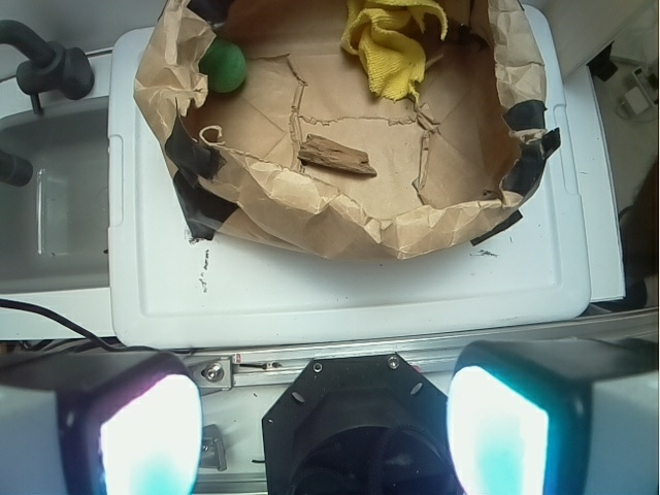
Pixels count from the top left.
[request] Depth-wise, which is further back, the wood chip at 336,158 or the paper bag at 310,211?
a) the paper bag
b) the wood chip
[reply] b)
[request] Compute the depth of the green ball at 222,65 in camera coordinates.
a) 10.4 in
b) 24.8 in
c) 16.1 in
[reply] a)
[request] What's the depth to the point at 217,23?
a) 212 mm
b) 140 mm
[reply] a)
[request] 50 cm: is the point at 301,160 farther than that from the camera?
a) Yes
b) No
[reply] b)
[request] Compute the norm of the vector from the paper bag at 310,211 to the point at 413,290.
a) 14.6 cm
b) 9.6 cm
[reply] a)
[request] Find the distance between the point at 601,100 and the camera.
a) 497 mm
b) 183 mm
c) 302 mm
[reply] c)
